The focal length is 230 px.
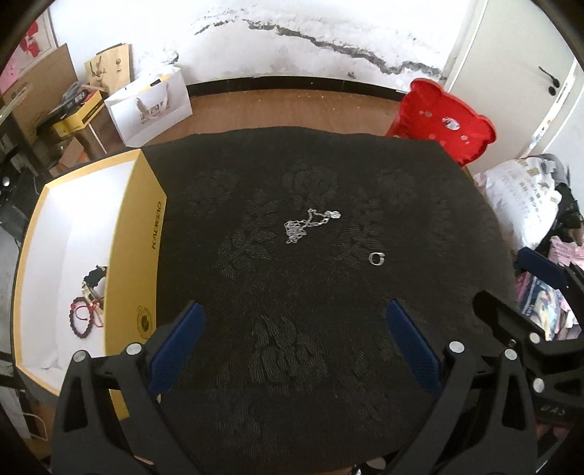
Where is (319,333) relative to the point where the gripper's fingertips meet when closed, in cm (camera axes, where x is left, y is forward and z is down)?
(-3.3, 12.0, 8.0)

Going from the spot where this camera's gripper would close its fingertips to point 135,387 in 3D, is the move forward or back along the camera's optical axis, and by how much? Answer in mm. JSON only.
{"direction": "back", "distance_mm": 87}

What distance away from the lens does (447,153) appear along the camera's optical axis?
44.7cm

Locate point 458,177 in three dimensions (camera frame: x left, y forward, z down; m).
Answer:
(-0.392, 0.408, -0.142)

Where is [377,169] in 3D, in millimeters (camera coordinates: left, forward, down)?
(-156, 381, -126)

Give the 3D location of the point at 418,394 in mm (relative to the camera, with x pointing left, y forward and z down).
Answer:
(-171, 212, 214)

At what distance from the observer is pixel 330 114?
1203 millimetres

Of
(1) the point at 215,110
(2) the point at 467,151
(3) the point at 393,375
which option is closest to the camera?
(3) the point at 393,375

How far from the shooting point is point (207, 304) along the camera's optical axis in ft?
0.834

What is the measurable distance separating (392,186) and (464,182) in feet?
0.779

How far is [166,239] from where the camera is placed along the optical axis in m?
0.287

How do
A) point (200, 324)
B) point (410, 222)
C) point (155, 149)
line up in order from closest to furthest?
point (200, 324) < point (410, 222) < point (155, 149)

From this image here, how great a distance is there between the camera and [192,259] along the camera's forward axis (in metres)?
0.278

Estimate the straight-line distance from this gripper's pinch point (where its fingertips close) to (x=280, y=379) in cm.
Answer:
15.9

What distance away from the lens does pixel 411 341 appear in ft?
0.259

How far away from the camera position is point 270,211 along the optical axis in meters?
0.321

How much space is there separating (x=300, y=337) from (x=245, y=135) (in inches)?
14.27

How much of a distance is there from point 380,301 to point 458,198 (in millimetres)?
306

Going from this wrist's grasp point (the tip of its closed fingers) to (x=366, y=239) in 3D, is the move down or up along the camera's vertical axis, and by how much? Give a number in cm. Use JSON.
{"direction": "up", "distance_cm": 3.2}

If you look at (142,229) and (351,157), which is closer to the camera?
(142,229)

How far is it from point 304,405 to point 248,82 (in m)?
1.620

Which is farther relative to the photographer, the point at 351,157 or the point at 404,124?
the point at 404,124

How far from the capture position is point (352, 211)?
0.333 m

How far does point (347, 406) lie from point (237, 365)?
14.2 cm

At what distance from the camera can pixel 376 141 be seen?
42.2cm

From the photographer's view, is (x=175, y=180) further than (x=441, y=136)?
No

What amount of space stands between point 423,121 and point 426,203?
436mm
